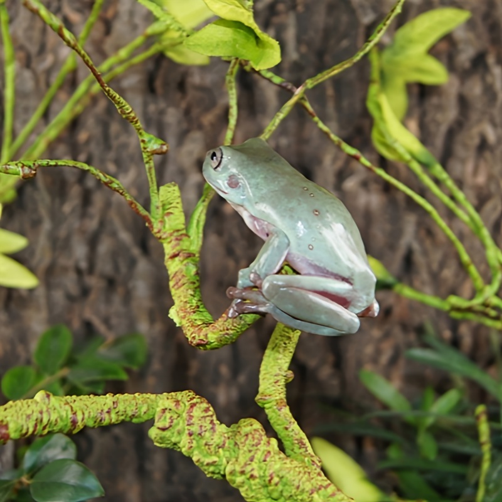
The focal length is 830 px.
Need to know how long the frog at (292, 243) is before moving on. (Unit: inches)
=> 2.8
What does the frog at (292, 243) measure across (inches)?
=> 1.8
Looking at the speckled branch at (190, 280), how wide is it (inches)?
=> 0.4
Tell me how wide the mossy green branch at (278, 395) is. (Unit: inches)
=> 0.4
